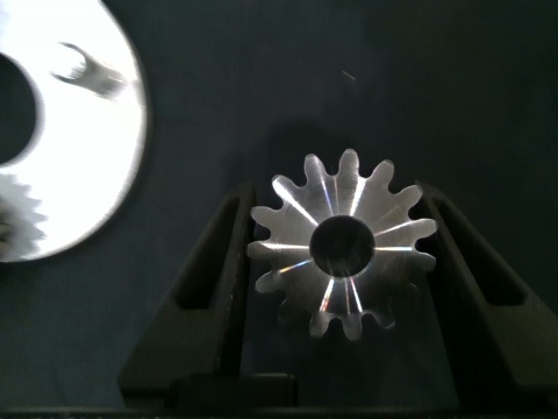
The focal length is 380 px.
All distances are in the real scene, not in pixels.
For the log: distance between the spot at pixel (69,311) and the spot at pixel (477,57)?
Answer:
Best guess: 22.7 cm.
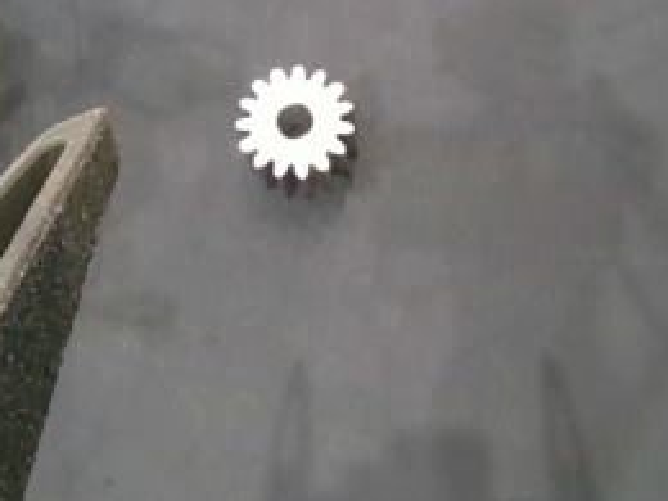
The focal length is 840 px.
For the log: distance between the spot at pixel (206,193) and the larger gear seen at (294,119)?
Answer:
Best guess: 5.5 cm.
